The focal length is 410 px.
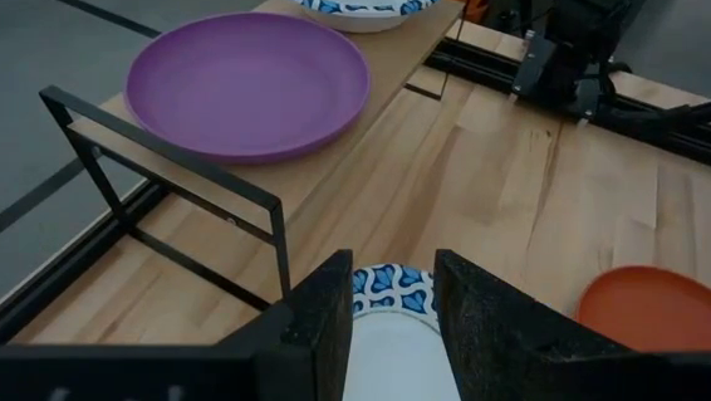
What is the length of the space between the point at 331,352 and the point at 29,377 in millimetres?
45

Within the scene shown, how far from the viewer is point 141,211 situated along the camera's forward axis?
1.439 ft

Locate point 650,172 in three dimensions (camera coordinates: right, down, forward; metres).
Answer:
(0.419, -0.039, 0.564)

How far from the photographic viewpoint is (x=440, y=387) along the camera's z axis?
0.35 m

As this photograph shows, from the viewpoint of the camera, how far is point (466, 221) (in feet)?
1.56

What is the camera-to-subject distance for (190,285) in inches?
15.66

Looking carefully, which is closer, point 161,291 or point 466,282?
point 466,282

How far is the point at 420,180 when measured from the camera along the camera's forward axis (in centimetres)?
51.3

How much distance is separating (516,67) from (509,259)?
36.6 cm

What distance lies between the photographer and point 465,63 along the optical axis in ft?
2.20

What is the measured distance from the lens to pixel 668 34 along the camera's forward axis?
6.796 ft

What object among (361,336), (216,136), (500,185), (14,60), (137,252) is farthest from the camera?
(14,60)

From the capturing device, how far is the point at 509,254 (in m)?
0.45

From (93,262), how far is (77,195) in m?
1.47

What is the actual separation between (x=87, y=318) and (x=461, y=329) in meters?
0.40

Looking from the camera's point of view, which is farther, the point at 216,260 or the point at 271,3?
the point at 271,3

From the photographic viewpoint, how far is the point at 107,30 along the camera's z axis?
232.6 cm

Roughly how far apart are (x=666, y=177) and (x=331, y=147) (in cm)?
51.8

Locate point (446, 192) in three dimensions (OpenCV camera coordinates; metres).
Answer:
(0.113, -0.009, 0.503)

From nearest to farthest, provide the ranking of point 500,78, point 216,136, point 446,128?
point 216,136 → point 446,128 → point 500,78

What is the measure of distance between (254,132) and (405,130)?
0.952 ft

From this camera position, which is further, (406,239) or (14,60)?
(14,60)

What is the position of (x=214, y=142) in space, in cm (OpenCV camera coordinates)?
(-10.8, -4.4, 31.4)
